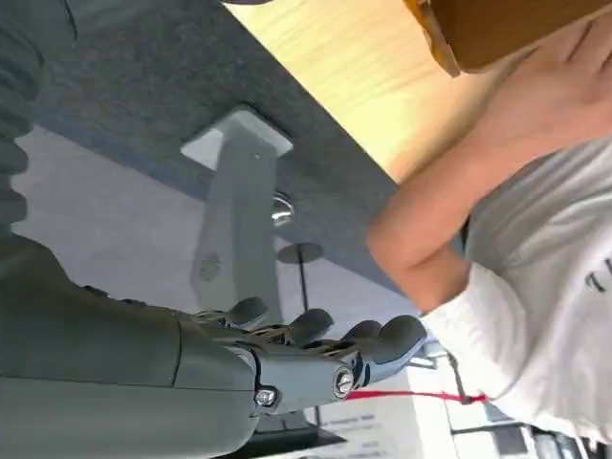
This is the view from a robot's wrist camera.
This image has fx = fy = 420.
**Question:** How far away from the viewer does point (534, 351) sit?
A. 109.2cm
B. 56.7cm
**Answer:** B. 56.7cm

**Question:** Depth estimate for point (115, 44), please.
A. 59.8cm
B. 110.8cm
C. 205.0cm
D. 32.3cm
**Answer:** B. 110.8cm

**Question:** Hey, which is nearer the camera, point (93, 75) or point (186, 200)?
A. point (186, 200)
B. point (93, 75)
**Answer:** B. point (93, 75)

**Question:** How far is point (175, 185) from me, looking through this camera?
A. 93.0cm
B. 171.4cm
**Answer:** B. 171.4cm

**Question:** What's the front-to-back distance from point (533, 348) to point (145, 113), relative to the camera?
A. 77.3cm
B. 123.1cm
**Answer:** A. 77.3cm

